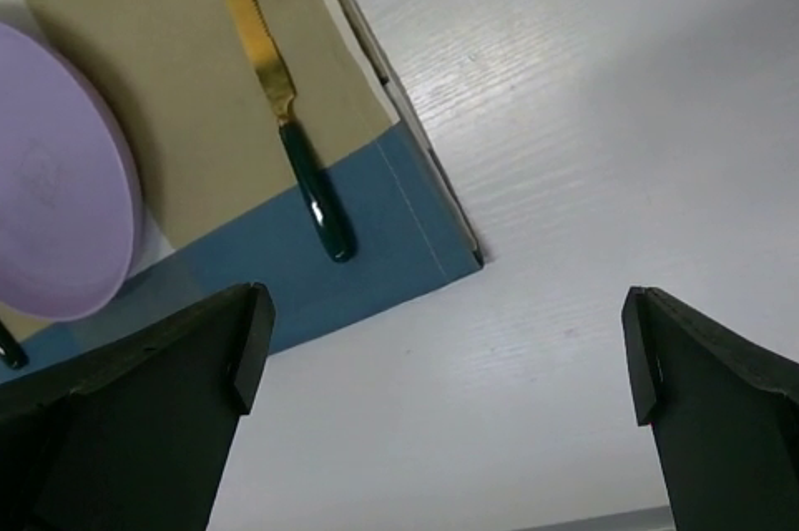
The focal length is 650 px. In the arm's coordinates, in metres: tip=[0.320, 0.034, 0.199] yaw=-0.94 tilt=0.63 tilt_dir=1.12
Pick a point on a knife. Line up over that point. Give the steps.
Knife: pixel (324, 206)
Spot straight below the gripper: (586, 142)
Gap right in the image: about -0.139 m
Gap up in the image: about -0.043 m
Image right, in the arm's axes = (cos(yaw), sin(yaw)) = (cos(-0.94), sin(-0.94)) = (0.590, -0.808)
Image up, in the arm's axes = (-sin(yaw), cos(yaw)) = (0.808, 0.590)
Move = gap right * image right + gap up * image up = -0.139 * (0.590, -0.808) + (-0.043) * (0.808, 0.590) = (-0.117, 0.087) m
Target = tip + move = (0.320, 0.034) + (-0.117, 0.087) = (0.203, 0.121) m
Length of the move = sqrt((-0.117)^2 + 0.087^2) = 0.146 m
Lined up already (within 0.02 m)? 0.146 >= 0.02, so no
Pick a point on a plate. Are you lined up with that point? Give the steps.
Plate: pixel (32, 193)
Spot straight below the gripper: (586, 142)
Gap right in the image: about -0.365 m
Gap up in the image: about -0.057 m
Image right, in the arm's axes = (cos(yaw), sin(yaw)) = (cos(-0.94), sin(-0.94)) = (0.590, -0.808)
Image up, in the arm's axes = (-sin(yaw), cos(yaw)) = (0.808, 0.590)
Move = gap right * image right + gap up * image up = -0.365 * (0.590, -0.808) + (-0.057) * (0.808, 0.590) = (-0.261, 0.261) m
Target = tip + move = (0.320, 0.034) + (-0.261, 0.261) = (0.059, 0.295) m
Length of the move = sqrt((-0.261)^2 + 0.261^2) = 0.369 m
Lined up (within 0.02 m)? 0.369 >= 0.02, so no
